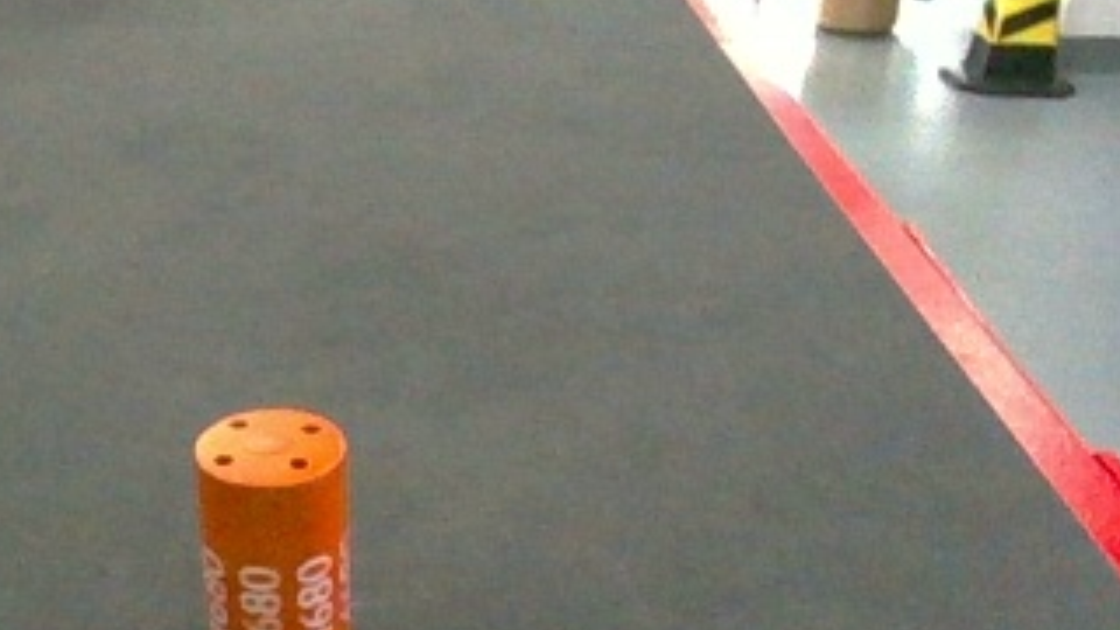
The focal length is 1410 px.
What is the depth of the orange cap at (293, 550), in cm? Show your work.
True span ≈ 4.3 cm
Edges: (203, 557), (349, 547)
Apparent span = √((349 − 203)² + (557 − 547)²) = 146 px
Distance from the camera = focal length × true span ÷ apparent span = 1410 × 4.3 ÷ 146 = 41.5 cm
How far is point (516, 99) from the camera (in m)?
1.03
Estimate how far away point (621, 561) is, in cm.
49.9
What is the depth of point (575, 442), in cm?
58.0
